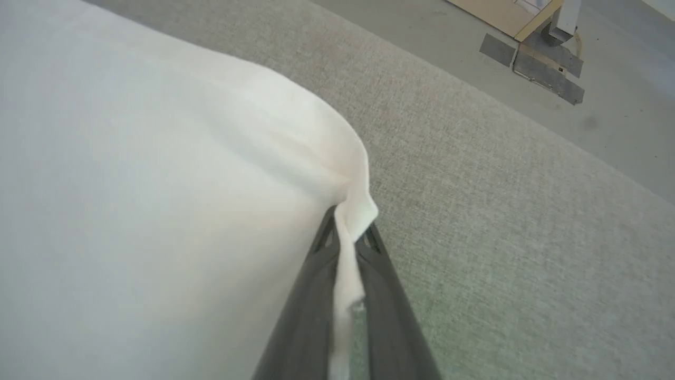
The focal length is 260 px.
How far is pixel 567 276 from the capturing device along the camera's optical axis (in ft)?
0.346

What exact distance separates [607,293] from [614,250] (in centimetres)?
2.0

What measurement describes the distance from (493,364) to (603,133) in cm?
69.0

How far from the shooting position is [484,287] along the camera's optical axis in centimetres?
10.0

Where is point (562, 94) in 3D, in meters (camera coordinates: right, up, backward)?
(0.469, 0.199, -0.530)

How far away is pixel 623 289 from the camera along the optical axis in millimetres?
107

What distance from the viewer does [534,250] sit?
0.351 feet

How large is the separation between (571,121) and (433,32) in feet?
1.127

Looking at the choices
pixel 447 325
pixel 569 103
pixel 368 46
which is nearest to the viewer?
pixel 447 325

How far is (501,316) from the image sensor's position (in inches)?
3.87

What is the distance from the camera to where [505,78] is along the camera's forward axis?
526 millimetres

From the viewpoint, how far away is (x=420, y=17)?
527mm

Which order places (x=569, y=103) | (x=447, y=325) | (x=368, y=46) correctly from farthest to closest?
(x=569, y=103)
(x=368, y=46)
(x=447, y=325)

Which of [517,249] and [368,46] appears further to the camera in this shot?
[368,46]

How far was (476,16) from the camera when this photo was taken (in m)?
0.537

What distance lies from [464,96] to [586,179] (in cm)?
7.0

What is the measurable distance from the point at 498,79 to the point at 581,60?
207 millimetres

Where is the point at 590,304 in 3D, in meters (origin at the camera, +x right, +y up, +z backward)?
(0.104, -0.047, -0.104)

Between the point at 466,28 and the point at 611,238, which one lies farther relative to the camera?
the point at 466,28

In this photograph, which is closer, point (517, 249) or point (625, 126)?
point (517, 249)

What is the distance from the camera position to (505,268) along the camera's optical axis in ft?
0.339

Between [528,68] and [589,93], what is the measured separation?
0.495ft

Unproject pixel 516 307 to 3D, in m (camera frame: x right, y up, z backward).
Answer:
(0.069, -0.046, -0.100)
